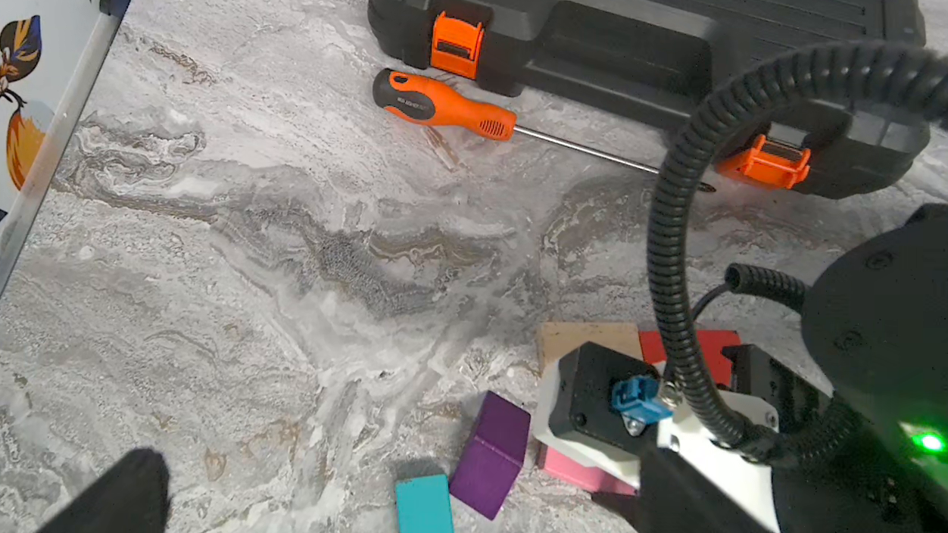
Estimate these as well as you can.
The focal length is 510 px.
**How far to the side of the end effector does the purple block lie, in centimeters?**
right: 4.9

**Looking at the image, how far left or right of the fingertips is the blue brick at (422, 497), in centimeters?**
right: 1.0

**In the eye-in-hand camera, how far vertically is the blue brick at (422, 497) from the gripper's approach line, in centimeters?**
down: 18.0

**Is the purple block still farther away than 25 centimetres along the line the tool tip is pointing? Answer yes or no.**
no

